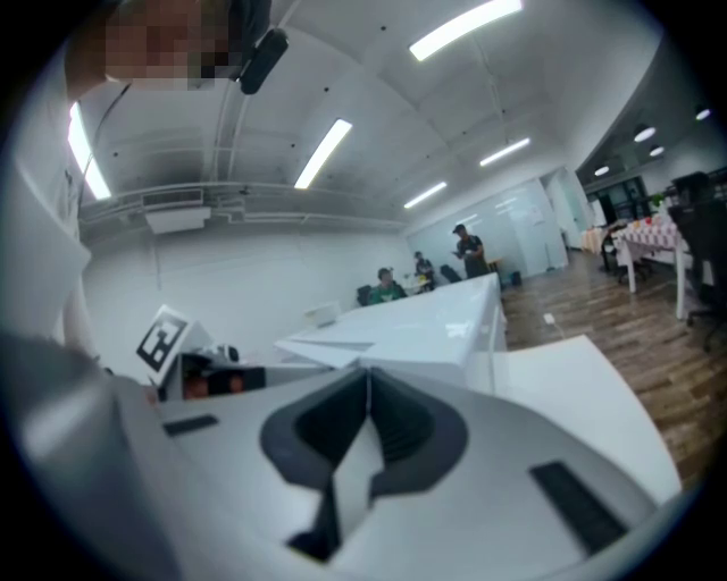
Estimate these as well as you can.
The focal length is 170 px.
depth at pixel (274,149) (metres): 2.2
pixel (433,358) depth (metres): 0.1
nearer the camera, pixel (365,180) or pixel (358,158): pixel (358,158)
pixel (339,199) distance from lens (metres): 4.2
depth at pixel (403,236) (metres): 6.1
depth at pixel (357,281) (metres): 4.2
